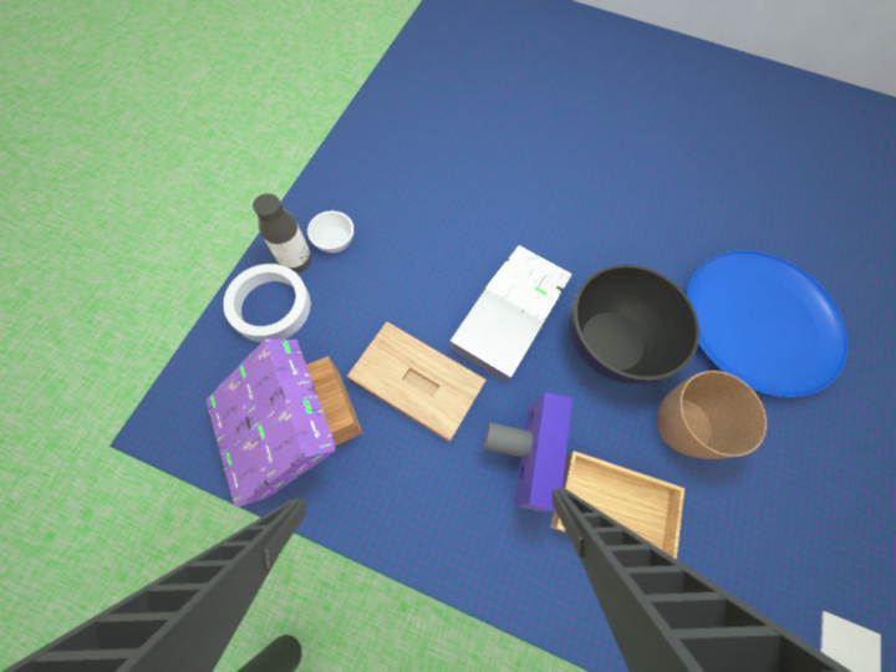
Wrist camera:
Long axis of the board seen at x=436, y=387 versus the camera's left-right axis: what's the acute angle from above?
31 deg

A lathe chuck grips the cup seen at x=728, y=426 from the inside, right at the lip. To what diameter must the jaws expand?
8.7 centimetres

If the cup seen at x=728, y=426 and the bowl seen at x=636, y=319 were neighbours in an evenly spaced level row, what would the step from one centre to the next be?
13.0 centimetres

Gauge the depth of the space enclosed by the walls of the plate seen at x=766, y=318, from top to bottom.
1.6 centimetres

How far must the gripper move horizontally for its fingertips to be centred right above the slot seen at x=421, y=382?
14.0 centimetres

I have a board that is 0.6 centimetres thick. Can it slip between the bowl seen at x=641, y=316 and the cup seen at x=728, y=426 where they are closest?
yes

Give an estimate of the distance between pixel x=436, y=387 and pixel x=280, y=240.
25.5 centimetres

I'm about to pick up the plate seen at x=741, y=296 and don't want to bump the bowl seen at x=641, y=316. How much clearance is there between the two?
3.8 centimetres

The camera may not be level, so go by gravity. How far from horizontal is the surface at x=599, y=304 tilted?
51 deg

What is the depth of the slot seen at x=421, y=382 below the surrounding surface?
1.1 centimetres

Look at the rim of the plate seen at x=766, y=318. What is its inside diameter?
20.5 centimetres

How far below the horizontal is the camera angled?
68 deg

